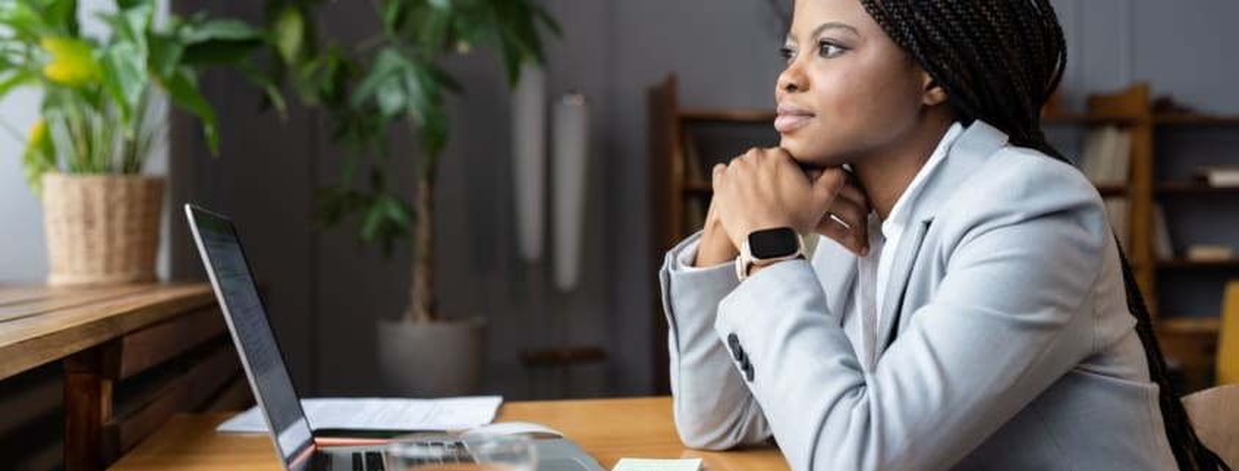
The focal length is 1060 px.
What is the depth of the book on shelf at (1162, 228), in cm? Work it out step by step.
Opposite edges: (1156, 202), (1166, 260)
Physical size ≈ 25.8 cm
Apparent size = √((1166 - 1156)² + (260 - 202)²) = 59 px
Depth = focal length · physical size / apparent size = 1060 · 25.8 / 59 = 463.5 cm
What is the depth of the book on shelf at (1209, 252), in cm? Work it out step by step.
Opposite edges: (1185, 253), (1234, 253)
Physical size ≈ 21.3 cm
Apparent size = 1234 - 1185 = 49 px
Depth = focal length · physical size / apparent size = 1060 · 21.3 / 49 = 460.8 cm
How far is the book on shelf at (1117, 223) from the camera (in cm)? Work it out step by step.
Opposite edges: (1117, 196), (1125, 249)
Physical size ≈ 22.7 cm
Apparent size = √((1125 - 1117)² + (249 - 196)²) = 54 px
Depth = focal length · physical size / apparent size = 1060 · 22.7 / 54 = 445.6 cm
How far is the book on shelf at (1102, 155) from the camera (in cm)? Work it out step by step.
Opposite edges: (1106, 125), (1106, 185)
Physical size ≈ 26.0 cm
Apparent size = 185 - 125 = 60 px
Depth = focal length · physical size / apparent size = 1060 · 26.0 / 60 = 459.3 cm
